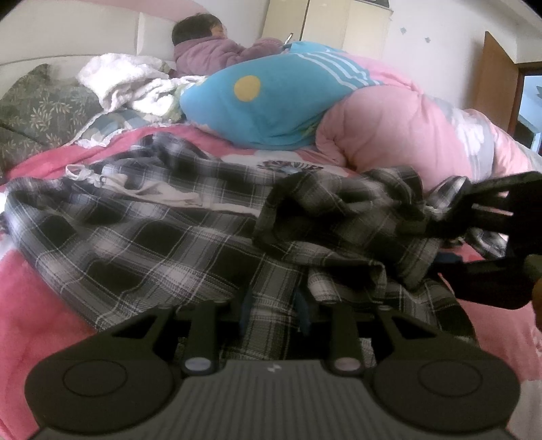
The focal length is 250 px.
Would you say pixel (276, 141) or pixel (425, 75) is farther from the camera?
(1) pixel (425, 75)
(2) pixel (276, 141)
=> (1) pixel (425, 75)
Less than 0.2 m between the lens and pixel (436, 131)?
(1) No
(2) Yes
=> (1) No
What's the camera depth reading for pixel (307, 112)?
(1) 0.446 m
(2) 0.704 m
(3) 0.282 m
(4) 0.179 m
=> (1) 0.446 m
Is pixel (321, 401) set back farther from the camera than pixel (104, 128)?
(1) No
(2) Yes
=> (1) No
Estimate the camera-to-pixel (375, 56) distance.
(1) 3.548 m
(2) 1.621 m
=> (2) 1.621 m
